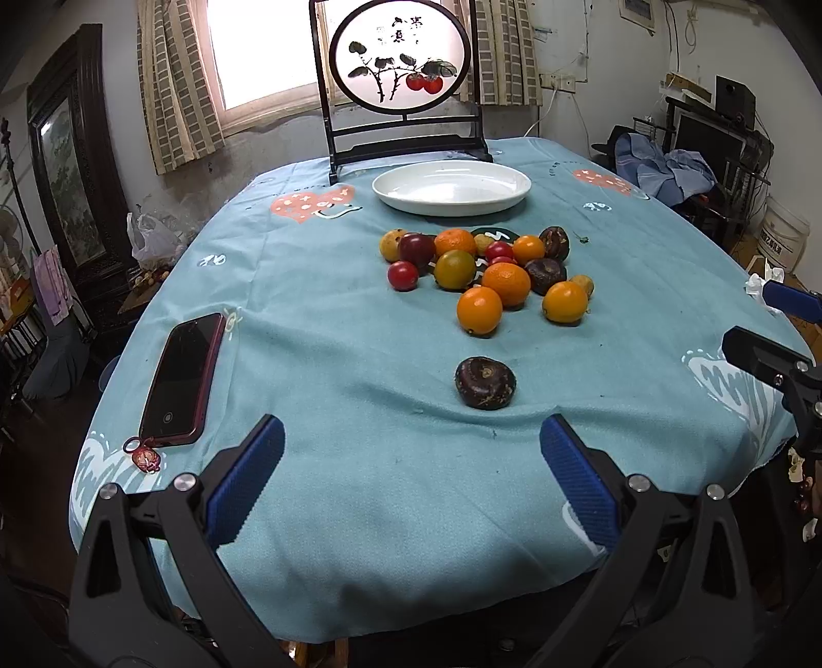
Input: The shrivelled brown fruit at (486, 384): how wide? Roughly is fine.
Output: About 4 centimeters across.
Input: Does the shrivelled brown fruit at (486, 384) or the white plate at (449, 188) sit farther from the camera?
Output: The white plate is further away.
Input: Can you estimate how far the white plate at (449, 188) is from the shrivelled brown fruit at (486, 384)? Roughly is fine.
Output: 41 centimeters
